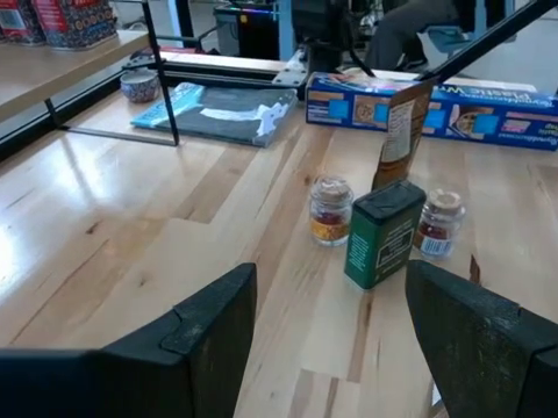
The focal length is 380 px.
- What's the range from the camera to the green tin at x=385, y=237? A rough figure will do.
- approx. 0.29 m
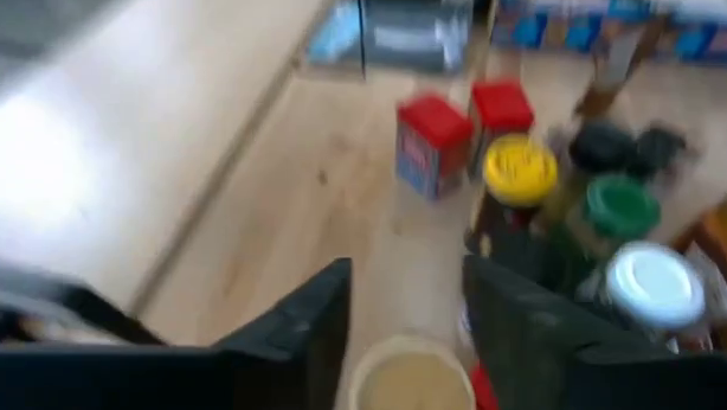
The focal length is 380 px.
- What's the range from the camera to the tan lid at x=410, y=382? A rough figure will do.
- approx. 0.18 m
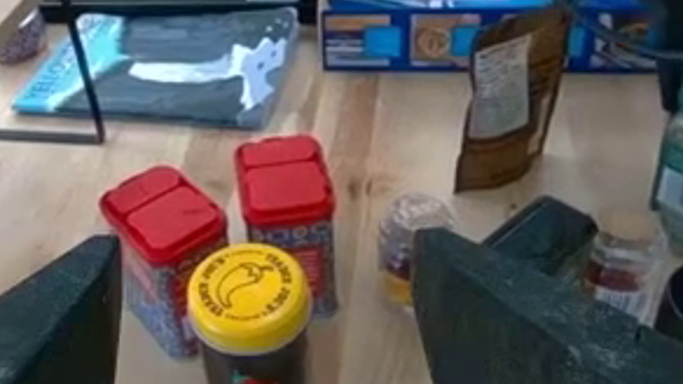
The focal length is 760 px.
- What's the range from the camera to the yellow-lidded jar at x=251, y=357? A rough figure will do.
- approx. 0.30 m
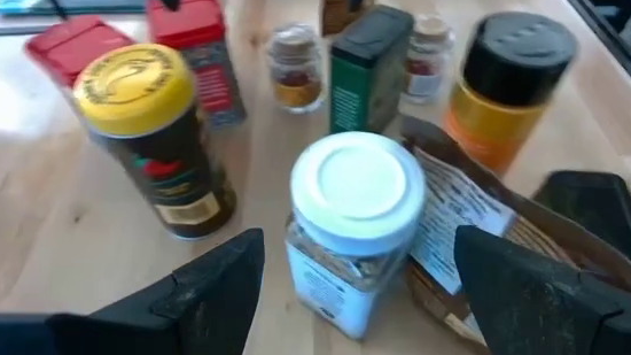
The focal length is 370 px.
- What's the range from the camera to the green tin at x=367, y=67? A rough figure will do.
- approx. 0.21 m
